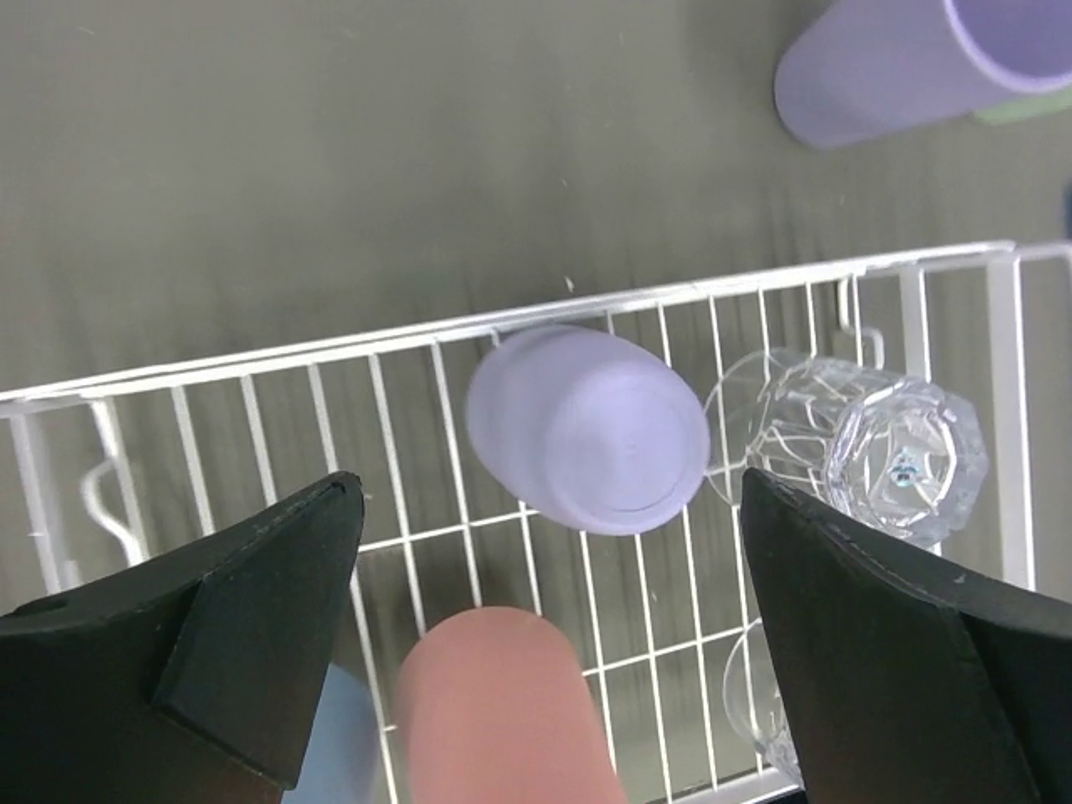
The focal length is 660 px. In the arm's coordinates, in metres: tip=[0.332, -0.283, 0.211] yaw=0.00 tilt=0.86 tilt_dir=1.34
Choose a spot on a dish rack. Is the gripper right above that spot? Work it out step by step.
Dish rack: at (143, 459)
Where the gripper would land: (493, 450)
Gap right in the image ~ -0.148 m
Gap up in the image ~ -0.012 m
Image right, in the arm's axes = (cos(yaw), sin(yaw)) = (cos(0.00), sin(0.00)) = (1.000, 0.000)
Image up, in the arm's axes = (-sin(yaw), cos(yaw)) = (0.000, 1.000)
Move = gap right * image right + gap up * image up = -0.148 * (1.000, 0.000) + (-0.012) * (0.000, 1.000) = (-0.148, -0.012) m
New position = tip + move = (0.332, -0.283) + (-0.148, -0.012) = (0.184, -0.295) m
Distance to move = sqrt((-0.148)**2 + (-0.012)**2) = 0.148 m
Lined up (within 0.02 m)? 0.148 >= 0.02, so no
